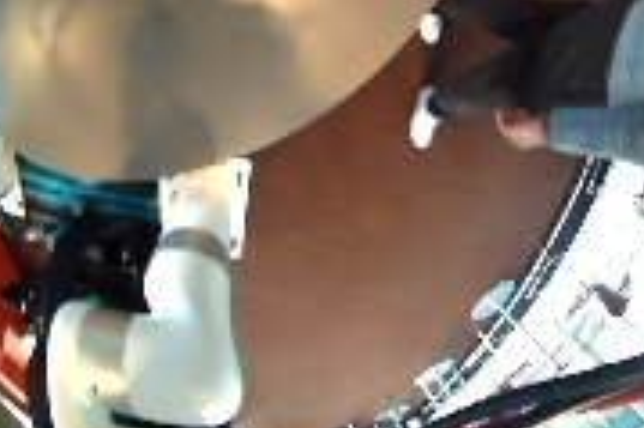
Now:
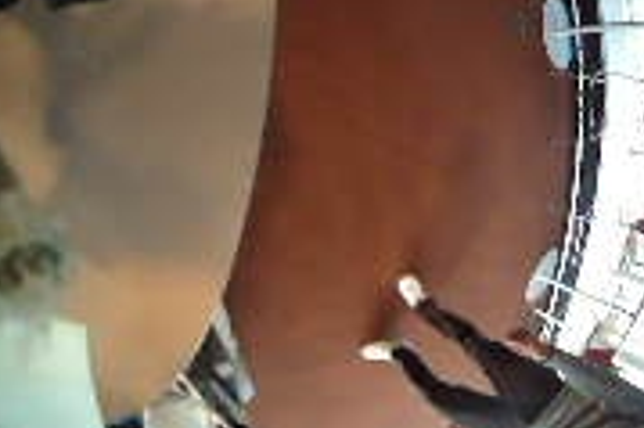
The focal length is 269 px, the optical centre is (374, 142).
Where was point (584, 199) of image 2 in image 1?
[559, 245]
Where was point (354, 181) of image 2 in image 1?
[383, 128]
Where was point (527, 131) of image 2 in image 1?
[534, 159]
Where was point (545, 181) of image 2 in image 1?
[530, 214]
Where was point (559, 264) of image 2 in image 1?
[513, 296]
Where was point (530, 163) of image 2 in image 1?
[526, 189]
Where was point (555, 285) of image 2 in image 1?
[502, 314]
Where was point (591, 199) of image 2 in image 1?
[565, 247]
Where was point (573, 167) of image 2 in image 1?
[561, 213]
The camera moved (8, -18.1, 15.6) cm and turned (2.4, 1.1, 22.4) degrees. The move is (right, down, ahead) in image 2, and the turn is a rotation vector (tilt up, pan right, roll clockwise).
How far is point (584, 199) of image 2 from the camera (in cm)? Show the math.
Match in image 1: (559, 245)
Lens distortion: too large to triangulate
Depth by eye: about 216.1 cm
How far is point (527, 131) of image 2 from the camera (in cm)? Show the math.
Match in image 1: (534, 159)
Lens distortion: too large to triangulate
Depth by eye: about 172.6 cm
